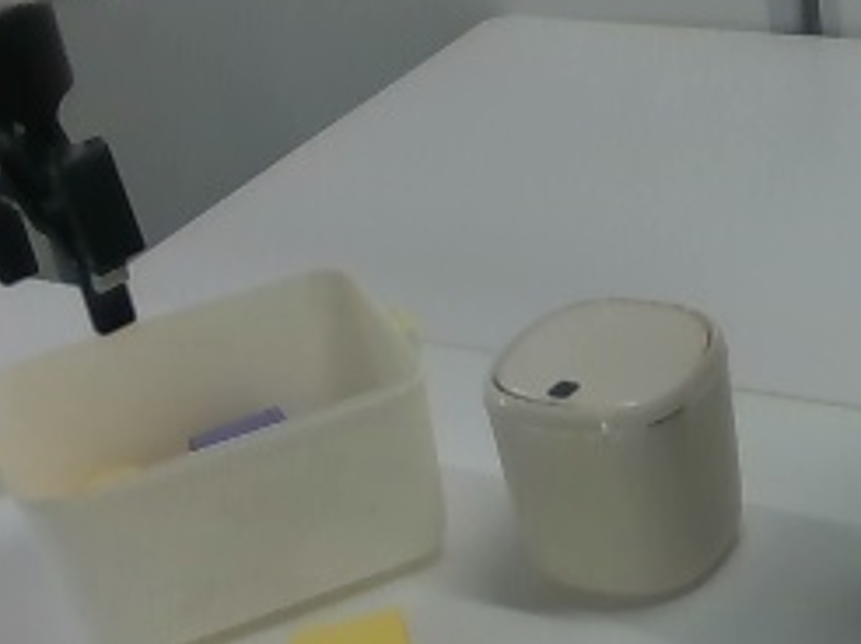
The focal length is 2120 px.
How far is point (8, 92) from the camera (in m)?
1.000
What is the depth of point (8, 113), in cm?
100.5
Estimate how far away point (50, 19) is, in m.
1.013
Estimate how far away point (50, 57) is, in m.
1.013
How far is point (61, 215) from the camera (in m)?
1.037
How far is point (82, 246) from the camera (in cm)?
102.6
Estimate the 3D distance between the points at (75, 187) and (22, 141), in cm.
3.9
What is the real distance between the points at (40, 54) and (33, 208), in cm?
7.5
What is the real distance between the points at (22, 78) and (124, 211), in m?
0.076
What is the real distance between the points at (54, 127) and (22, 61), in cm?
3.7
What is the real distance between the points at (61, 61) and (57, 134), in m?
0.035
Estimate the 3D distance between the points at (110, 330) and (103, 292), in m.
0.026
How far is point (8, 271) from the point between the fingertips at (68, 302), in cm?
4.5
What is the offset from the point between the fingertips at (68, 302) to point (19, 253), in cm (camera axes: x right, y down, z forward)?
-3.2, -2.8, 2.0
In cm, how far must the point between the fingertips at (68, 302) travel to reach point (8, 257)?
4.7
